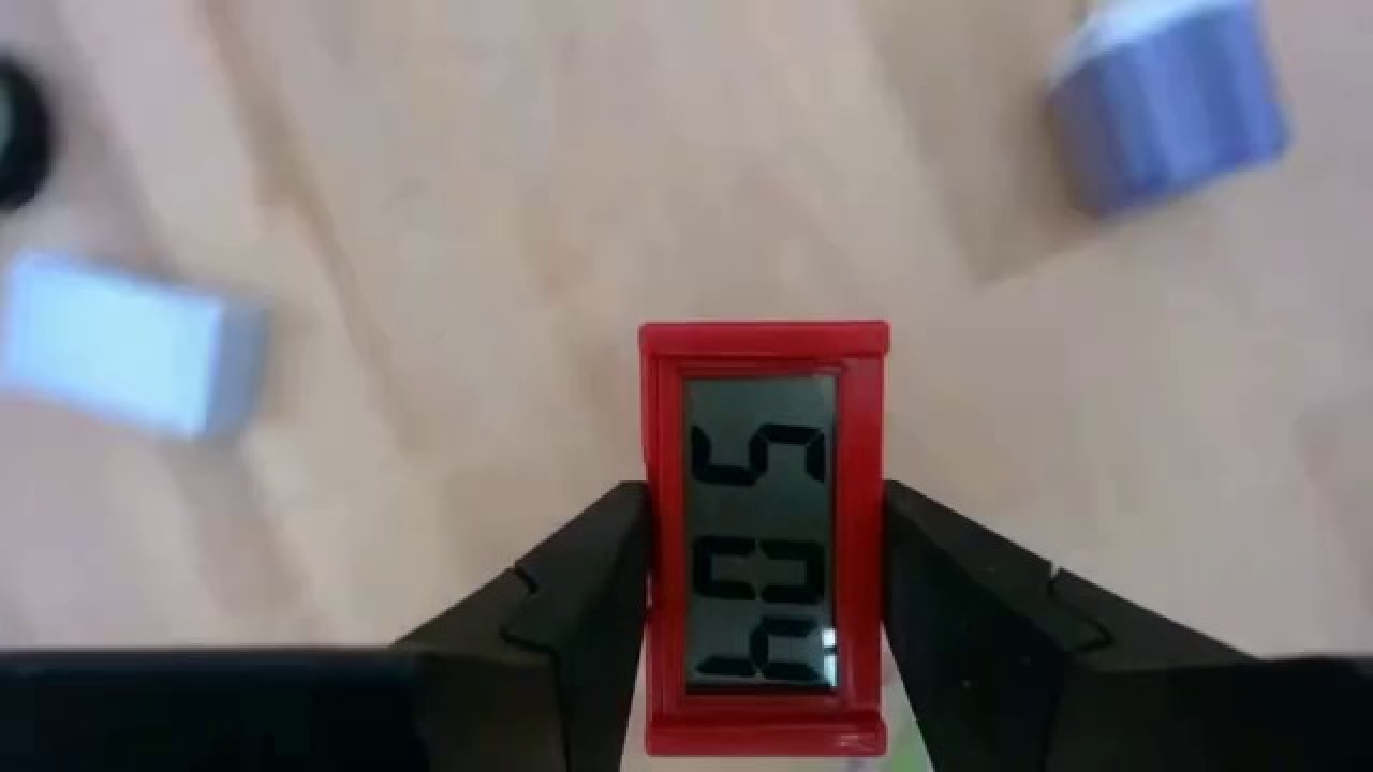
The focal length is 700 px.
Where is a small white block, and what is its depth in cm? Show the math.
Location: (136, 350)
Edge pixels: (112, 418), (146, 279)
Apparent size = √((146 - 112)² + (418 - 279)²) = 143 px
True size ≈ 3.8 cm
Distance from the camera = focal length · true size / apparent size = 700 · 3.8 / 143 = 18.6 cm
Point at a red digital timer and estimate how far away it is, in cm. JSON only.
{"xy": [760, 389], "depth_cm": 10.4}
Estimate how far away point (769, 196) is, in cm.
16.5
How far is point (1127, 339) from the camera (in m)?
0.153
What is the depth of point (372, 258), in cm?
18.4
